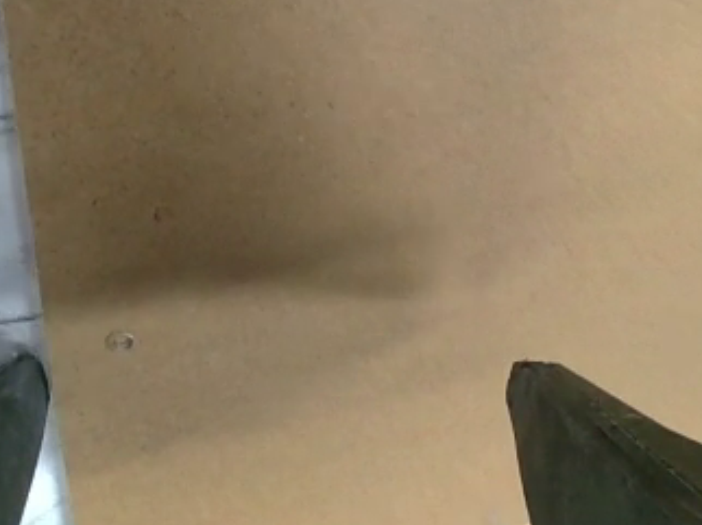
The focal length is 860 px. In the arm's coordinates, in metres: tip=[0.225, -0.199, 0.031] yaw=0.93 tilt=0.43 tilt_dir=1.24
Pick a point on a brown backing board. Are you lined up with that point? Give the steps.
Brown backing board: at (437, 59)
Spot straight below the gripper: (252, 326)
Offset right in the image: about 0.033 m
Offset up in the image: about 0.048 m
Image right, in the arm's axes = (cos(yaw), sin(yaw)) = (cos(0.93), sin(0.93)) = (0.598, 0.802)
Image up, in the arm's axes = (-sin(yaw), cos(yaw)) = (-0.802, 0.598)
Move = offset right * image right + offset up * image up = 0.033 * (0.598, 0.802) + 0.048 * (-0.802, 0.598) = (-0.019, 0.055) m
New position = tip + move = (0.225, -0.199) + (-0.019, 0.055) = (0.206, -0.144) m
Length of the move = sqrt((-0.019)^2 + 0.055^2) = 0.058 m
Lined up (within 0.02 m)? 0.058 >= 0.02, so no
